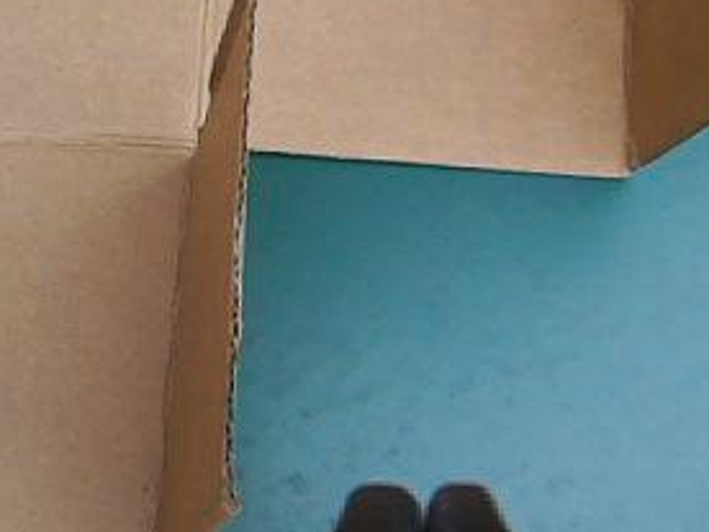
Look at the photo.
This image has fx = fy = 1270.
Prompt: Give me the range from the camera to the point at [109, 273]. I need it in millimetres.
Response: 280 millimetres

Prompt: What's the camera's distance to the point at [88, 188], in millimetres?
Response: 285 millimetres

Prompt: Give the 3D distance separating the point at [674, 232] and the point at [109, 273]. I need it in millimetres.
Response: 130 millimetres

